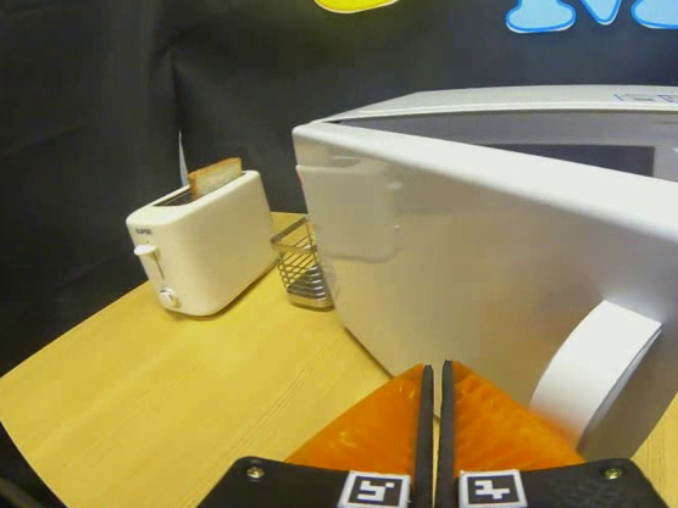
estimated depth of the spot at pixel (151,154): 916mm
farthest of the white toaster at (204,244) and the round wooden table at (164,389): the white toaster
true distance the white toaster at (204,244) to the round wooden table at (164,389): 213mm
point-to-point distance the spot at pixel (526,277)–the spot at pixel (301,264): 409mm
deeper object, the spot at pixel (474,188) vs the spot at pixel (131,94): the spot at pixel (131,94)
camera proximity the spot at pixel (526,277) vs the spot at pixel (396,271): the spot at pixel (526,277)
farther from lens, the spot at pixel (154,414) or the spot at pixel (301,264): the spot at pixel (301,264)
